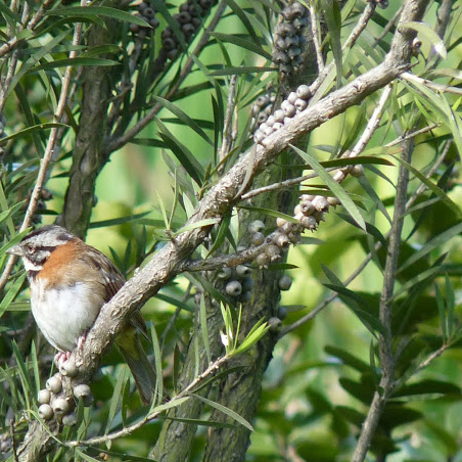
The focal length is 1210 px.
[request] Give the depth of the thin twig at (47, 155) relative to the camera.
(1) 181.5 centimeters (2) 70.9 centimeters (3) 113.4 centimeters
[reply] 2
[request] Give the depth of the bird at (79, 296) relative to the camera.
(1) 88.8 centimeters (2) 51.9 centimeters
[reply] 1
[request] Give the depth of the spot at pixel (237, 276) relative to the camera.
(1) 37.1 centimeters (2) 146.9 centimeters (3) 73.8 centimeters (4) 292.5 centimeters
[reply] 3
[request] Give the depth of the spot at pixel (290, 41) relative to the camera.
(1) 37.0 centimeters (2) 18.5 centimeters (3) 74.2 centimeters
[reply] 3
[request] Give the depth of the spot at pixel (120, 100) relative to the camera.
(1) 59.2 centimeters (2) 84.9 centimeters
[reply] 2
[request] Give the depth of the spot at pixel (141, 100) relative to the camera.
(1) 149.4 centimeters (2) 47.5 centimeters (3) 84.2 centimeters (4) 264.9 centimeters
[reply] 3
